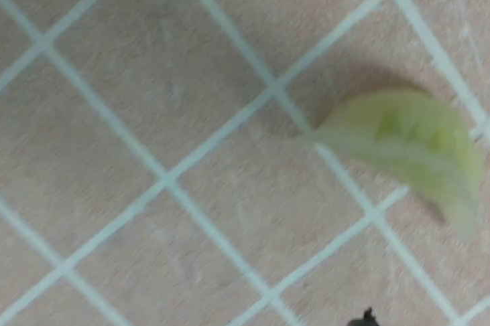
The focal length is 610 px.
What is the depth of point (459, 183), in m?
0.176
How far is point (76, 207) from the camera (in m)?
0.178
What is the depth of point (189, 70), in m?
0.169
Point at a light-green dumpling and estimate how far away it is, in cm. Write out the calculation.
Location: (407, 147)
Edges: (392, 178), (441, 101)
Size in pixels = sqrt((441 - 392)**2 + (178 - 101)**2) = 91 px
Physical size ~ 2.5 cm
Depth = focal length * physical size / size in pixels = 610 * 2.5 / 91 = 16.8 cm
